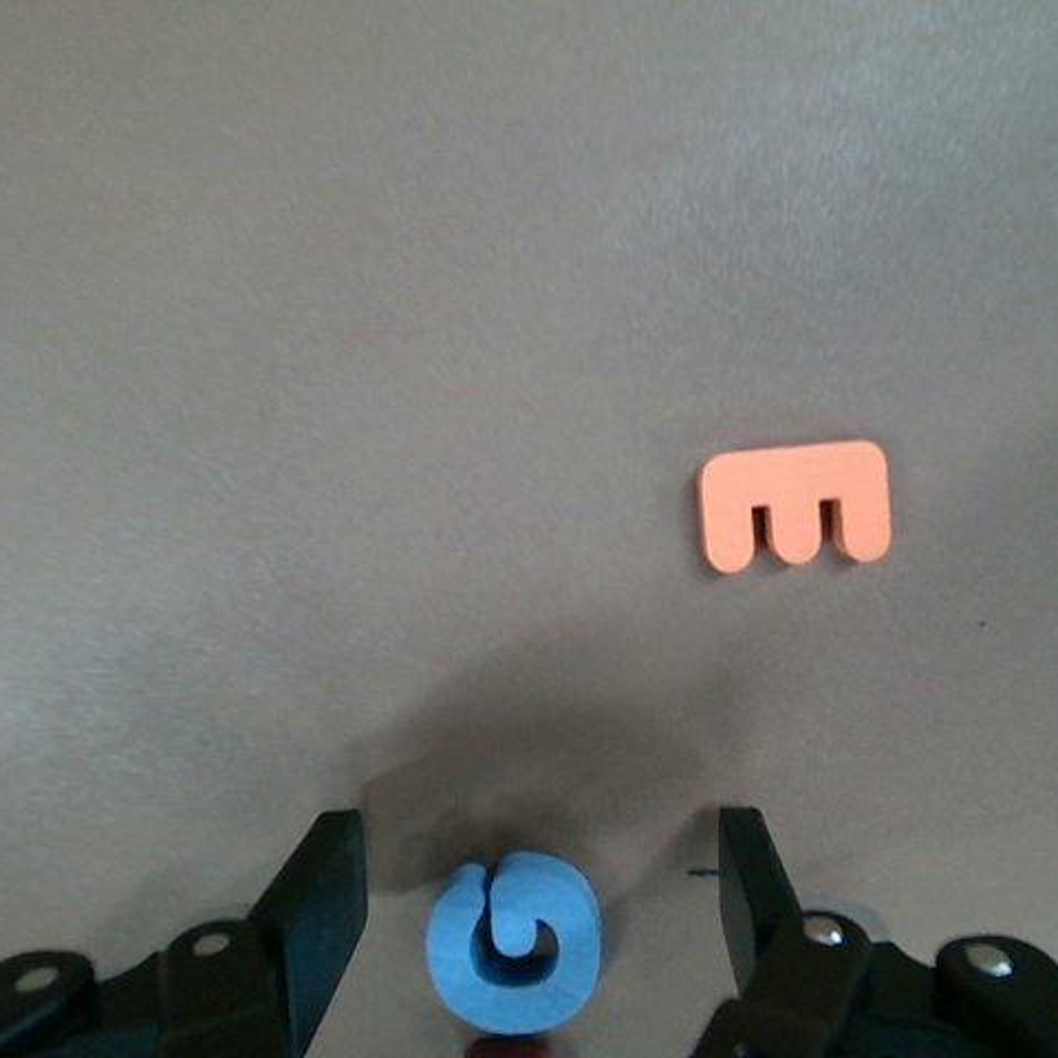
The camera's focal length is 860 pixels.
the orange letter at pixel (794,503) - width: 2 centimeters
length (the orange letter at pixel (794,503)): 3 centimeters
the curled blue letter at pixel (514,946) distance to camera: 15 centimeters
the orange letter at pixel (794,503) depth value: 14 centimeters
